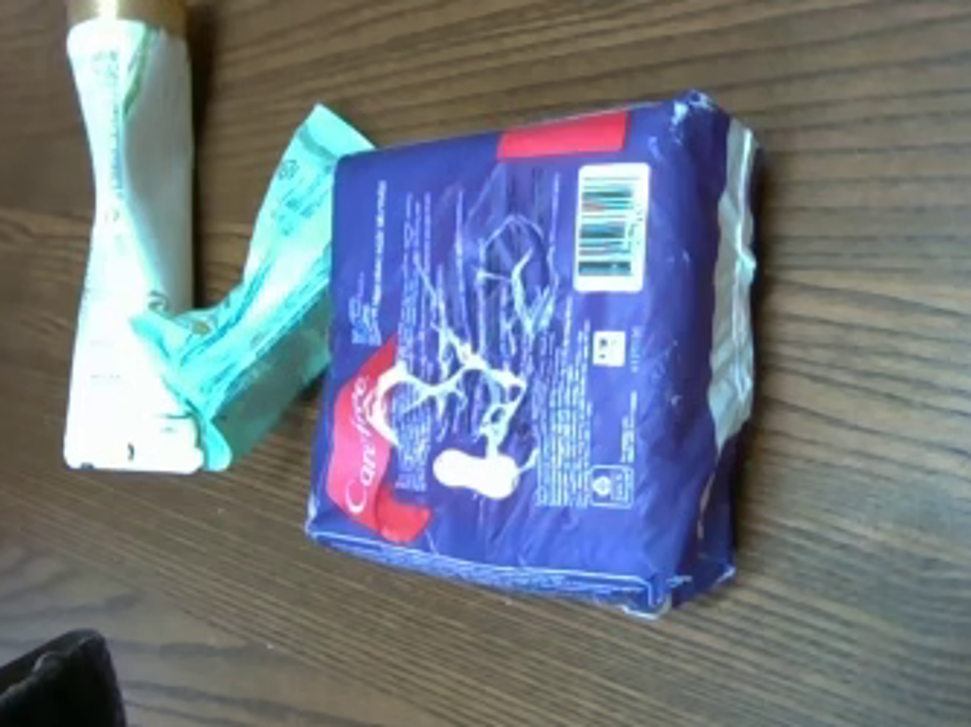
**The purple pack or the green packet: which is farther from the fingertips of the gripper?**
the green packet

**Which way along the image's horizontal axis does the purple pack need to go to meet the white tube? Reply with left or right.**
left

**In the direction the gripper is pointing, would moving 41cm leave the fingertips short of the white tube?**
no

